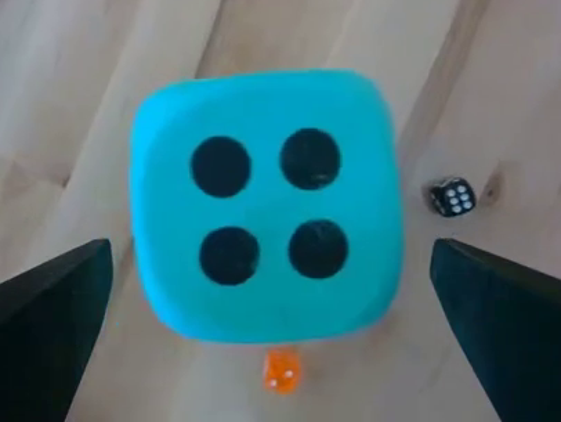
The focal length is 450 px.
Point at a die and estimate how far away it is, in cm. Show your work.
Position in the image: (264, 187)
Endpoints: (259, 73), (273, 342)
Span in pixels = √((273 - 259)² + (342 - 73)²) = 269 px
Real span ≈ 7.8 cm
Depth = focal length × real span / span in pixels = 450 × 7.8 / 269 = 13.0 cm
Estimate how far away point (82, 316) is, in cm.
9.0
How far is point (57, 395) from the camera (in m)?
0.081
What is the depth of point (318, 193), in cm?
12.6
